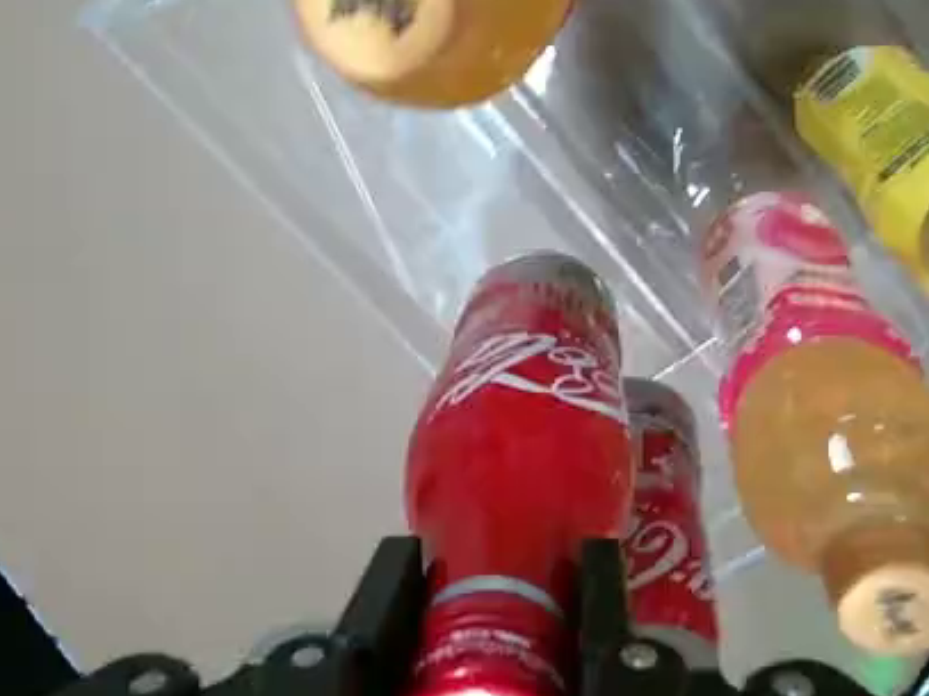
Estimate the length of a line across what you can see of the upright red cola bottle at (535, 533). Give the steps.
True size ≈ 4.0 cm
Opposite edges: (409, 528), (621, 537)
Size in pixels = √((621 - 409)² + (537 - 528)²) = 212 px
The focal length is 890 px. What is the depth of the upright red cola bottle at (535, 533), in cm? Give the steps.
Depth = focal length · true size / size in pixels = 890 · 4.0 / 212 = 16.8 cm
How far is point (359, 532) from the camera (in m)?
0.596
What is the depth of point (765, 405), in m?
0.262
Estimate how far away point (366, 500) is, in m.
0.584
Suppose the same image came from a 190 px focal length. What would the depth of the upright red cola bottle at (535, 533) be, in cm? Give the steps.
Depth = focal length · true size / size in pixels = 190 · 4.0 / 212 = 3.6 cm
